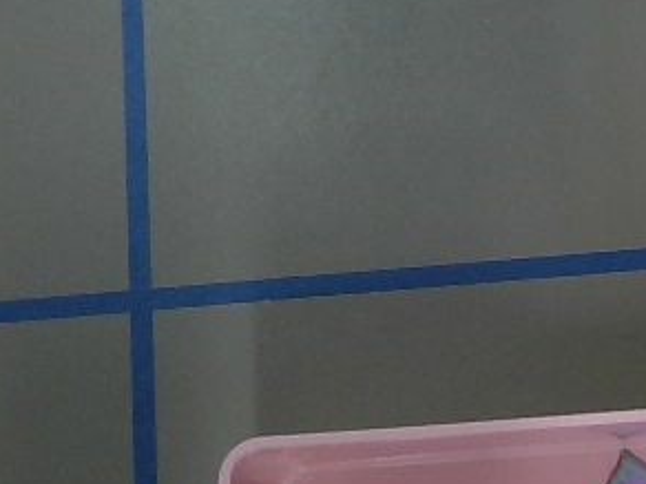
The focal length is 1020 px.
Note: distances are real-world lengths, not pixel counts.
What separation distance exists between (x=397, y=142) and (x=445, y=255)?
0.06 m

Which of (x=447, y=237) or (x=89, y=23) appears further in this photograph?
(x=89, y=23)

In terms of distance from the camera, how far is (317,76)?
1.617 ft

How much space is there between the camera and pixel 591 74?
18.98 inches

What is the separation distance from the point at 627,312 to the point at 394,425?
0.387 ft

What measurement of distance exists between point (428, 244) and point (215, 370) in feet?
0.37

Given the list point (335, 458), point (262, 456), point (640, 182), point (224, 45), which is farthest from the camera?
point (224, 45)

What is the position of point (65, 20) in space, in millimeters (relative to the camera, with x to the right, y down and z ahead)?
(-122, -106, 509)

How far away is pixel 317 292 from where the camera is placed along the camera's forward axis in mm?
470

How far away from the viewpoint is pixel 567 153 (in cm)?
47.5

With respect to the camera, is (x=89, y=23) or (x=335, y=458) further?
(x=89, y=23)

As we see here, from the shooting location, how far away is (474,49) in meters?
0.49

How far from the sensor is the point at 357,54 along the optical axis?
1.620 ft

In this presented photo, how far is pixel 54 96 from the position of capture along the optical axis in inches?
19.72

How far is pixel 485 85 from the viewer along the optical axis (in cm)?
48.5

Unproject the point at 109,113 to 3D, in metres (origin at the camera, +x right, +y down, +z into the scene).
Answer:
(-0.099, -0.060, 0.497)

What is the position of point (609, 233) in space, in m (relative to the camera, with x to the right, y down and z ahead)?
(0.133, -0.004, 0.465)

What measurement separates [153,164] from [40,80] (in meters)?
0.07

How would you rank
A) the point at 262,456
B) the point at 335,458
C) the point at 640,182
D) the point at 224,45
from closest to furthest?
the point at 262,456 < the point at 335,458 < the point at 640,182 < the point at 224,45

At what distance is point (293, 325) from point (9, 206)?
0.14m

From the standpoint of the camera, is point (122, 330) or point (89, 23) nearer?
point (122, 330)

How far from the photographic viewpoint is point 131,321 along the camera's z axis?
0.47m

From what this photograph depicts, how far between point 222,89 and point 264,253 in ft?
0.27
